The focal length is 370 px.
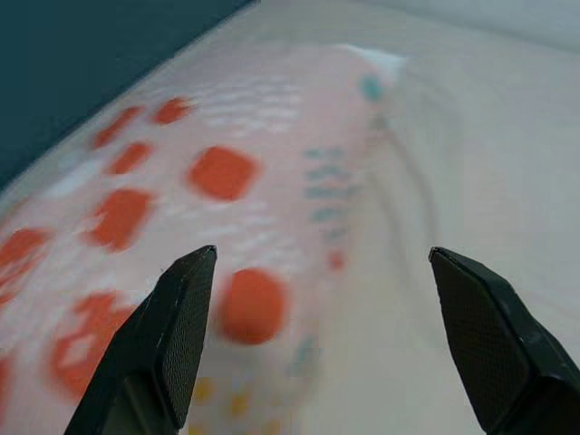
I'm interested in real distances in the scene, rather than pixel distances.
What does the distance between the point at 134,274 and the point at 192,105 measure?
0.567ft

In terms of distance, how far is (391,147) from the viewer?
521mm

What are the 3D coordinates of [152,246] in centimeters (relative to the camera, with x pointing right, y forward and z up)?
(-9.2, 24.7, -2.2)

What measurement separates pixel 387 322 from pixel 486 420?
29.6 centimetres

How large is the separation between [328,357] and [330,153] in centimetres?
19.5

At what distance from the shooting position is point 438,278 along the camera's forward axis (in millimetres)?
110

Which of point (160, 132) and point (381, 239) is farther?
point (381, 239)

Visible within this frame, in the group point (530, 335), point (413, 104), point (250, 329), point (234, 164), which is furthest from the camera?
point (413, 104)

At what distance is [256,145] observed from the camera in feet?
1.041

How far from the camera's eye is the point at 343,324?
364mm

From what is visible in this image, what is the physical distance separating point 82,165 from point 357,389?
11.91 inches

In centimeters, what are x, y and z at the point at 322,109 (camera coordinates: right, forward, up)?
(3.2, 37.6, 10.5)

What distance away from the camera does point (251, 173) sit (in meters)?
0.299

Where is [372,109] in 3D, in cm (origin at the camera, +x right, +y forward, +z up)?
(9.8, 43.8, 12.3)

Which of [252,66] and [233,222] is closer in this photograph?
[233,222]

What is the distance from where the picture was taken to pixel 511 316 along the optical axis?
76 mm

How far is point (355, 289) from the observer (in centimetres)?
38.7

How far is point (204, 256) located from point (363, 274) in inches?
12.47

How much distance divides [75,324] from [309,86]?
0.295 m

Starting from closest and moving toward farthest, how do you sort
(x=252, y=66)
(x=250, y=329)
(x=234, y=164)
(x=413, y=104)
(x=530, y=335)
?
1. (x=530, y=335)
2. (x=250, y=329)
3. (x=234, y=164)
4. (x=252, y=66)
5. (x=413, y=104)

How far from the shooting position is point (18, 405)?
8.16 inches

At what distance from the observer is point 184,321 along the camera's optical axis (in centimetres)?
8.1

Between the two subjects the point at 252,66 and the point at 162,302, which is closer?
the point at 162,302
